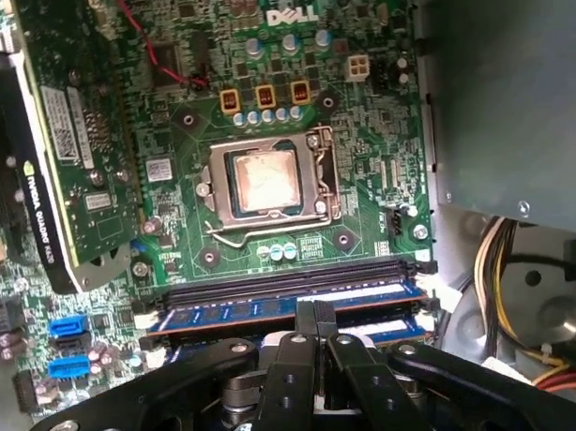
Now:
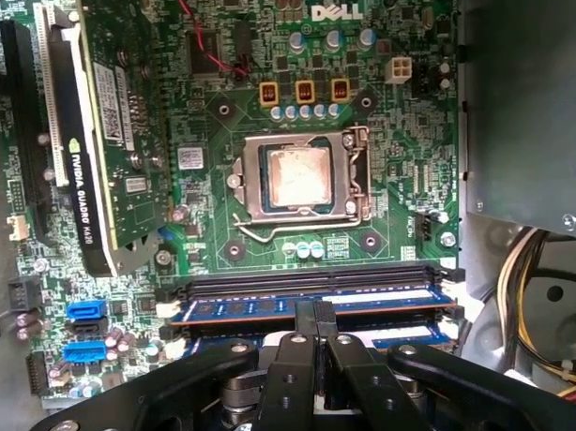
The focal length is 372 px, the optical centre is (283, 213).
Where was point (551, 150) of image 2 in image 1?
[503, 138]
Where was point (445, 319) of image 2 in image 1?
[421, 311]
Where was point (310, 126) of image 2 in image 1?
[274, 130]
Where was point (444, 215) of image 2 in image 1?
[413, 209]
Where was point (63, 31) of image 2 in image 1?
[10, 57]
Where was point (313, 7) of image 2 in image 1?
[269, 12]
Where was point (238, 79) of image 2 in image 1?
[199, 88]
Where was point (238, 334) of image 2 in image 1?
[218, 339]
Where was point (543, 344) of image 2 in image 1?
[524, 329]
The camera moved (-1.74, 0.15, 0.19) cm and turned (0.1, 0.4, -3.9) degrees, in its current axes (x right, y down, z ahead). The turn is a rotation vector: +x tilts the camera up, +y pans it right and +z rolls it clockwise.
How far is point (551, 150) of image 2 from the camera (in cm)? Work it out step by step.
Match in image 1: (503, 138)
Lens distortion: small
Without the rotation = (503, 138) rotated by (-0.1, -0.4, 3.9) degrees = (504, 154)
Disparity in x = 504 - 551 = -47 px
Pixels from centre = 504 - 283 = 221 px
Depth = (focal length * move right - pixels from centre * move ahead) / disparity = (372 * (-1.74) - 221 * 0.19) / (-47) = (-647.28 - 41.99) / (-47) = -689.27 / (-47) = 14.7 cm
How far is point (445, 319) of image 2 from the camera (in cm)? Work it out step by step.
Match in image 1: (421, 311)
Lens distortion: small
Without the rotation = (421, 311) rotated by (-0.1, -0.4, 3.9) degrees = (411, 321)
Disparity in x = 411 - 445 = -34 px
Pixels from centre = 411 - 283 = 128 px
Depth = (focal length * move right - pixels from centre * move ahead) / disparity = (372 * (-1.74) - 128 * 0.19) / (-34) = (-647.28 - 24.32) / (-34) = -671.6 / (-34) = 19.8 cm
